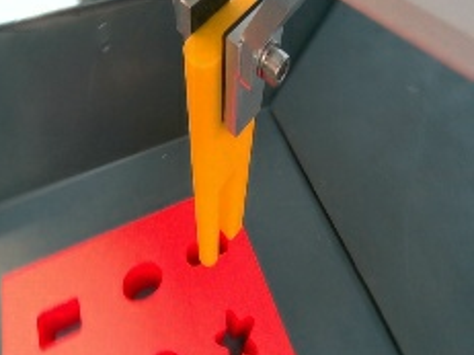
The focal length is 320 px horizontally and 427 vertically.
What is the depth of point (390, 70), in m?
0.364
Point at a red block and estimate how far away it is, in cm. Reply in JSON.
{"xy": [89, 327], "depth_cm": 27.3}
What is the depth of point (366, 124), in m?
0.374
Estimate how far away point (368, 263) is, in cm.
35.3
